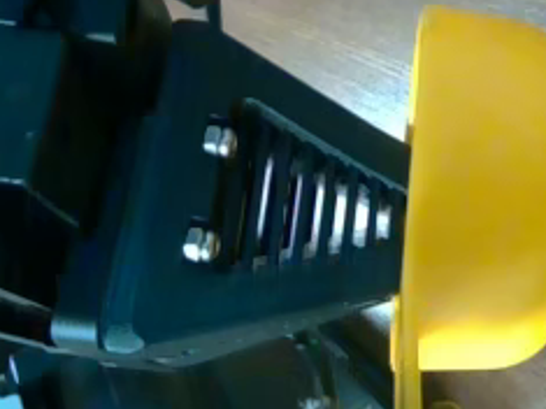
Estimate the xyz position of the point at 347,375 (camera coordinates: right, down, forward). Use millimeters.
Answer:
(39, 87, 391)

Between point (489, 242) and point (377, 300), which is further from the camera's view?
point (377, 300)

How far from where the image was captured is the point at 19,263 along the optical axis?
134mm

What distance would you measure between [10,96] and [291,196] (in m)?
0.054

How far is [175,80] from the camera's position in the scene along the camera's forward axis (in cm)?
14.8

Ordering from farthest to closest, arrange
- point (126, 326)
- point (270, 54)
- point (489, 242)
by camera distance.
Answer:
point (270, 54) → point (126, 326) → point (489, 242)

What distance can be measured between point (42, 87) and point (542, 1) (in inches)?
9.58

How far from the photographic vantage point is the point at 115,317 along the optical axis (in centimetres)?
13.8

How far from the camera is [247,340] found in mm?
156

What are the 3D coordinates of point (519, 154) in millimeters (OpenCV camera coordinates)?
(37, -7, 110)

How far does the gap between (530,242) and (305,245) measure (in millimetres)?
50

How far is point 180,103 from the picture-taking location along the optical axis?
0.147 meters

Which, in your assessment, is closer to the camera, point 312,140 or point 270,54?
point 312,140

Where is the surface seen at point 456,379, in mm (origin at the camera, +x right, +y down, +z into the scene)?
(91, 86, 366)

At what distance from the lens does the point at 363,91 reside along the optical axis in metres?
0.416

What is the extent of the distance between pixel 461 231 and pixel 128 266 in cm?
6.1

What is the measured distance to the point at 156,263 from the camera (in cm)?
14.0

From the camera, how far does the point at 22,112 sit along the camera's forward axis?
124mm

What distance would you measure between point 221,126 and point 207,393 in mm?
239

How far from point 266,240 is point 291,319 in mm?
16

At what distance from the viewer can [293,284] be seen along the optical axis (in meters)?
0.146

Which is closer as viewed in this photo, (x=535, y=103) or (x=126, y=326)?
(x=535, y=103)

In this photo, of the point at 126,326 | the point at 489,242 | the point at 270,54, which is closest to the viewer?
the point at 489,242
